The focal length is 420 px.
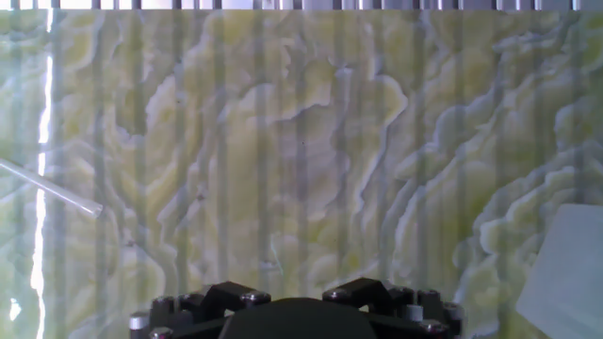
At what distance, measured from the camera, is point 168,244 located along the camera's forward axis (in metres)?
0.42

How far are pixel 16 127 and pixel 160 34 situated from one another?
170 mm

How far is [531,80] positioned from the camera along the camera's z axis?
43.0 centimetres

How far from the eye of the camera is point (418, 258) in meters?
0.42

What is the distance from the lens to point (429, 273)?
1.377ft

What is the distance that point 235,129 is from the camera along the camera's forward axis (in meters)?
0.43

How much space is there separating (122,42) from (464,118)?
35.1 centimetres

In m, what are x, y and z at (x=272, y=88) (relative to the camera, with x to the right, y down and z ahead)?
(-0.032, -0.078, 0.429)

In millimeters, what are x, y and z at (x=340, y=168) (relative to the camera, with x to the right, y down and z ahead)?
(36, 3, 425)

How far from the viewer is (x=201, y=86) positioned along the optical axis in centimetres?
42.8

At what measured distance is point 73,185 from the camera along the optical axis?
423mm

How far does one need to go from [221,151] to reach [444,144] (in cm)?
22.2

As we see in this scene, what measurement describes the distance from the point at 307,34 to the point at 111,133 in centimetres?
22.0

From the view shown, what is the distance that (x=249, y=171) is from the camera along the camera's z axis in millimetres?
424

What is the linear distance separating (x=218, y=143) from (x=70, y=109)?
15.1 cm

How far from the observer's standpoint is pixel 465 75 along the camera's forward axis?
1.409 feet

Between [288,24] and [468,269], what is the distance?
0.993ft

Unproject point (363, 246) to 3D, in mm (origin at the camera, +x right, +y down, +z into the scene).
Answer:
(58, 80, 421)
